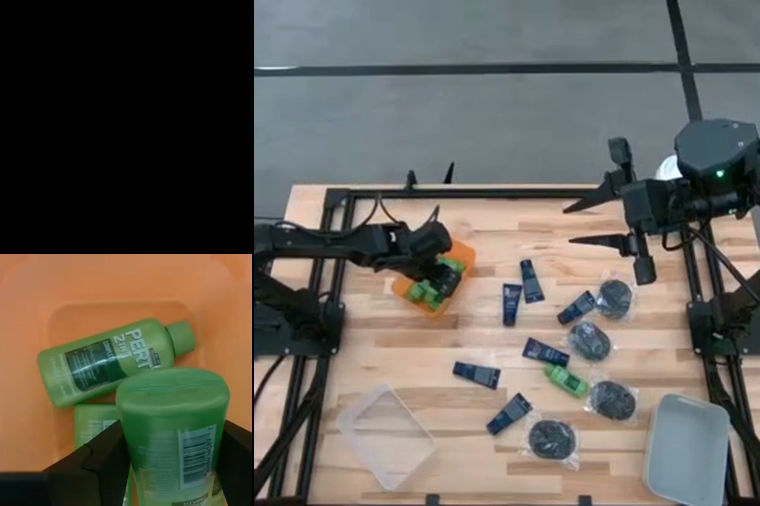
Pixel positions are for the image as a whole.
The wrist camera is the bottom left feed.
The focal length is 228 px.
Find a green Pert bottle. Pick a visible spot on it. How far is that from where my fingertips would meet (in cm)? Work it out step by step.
Where the fingertips would meet: pixel (172, 421), depth: about 11.0 cm
Green Pert bottle: pixel (172, 437), depth: about 7.2 cm
Ahead = object depth - fingertip depth = 7.2 - 11.0 = -3.8 cm
Right of the fingertips: about -0.3 cm
Down from the fingertips: about -0.1 cm
Distance = sqrt(ahead^2 + right^2 + down^2) = sqrt((-3.8)^2 + (-0.3)^2 + (-0.1)^2) = 3.8 cm
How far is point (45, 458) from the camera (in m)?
0.15
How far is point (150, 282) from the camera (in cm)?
16.9
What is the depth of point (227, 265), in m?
0.18
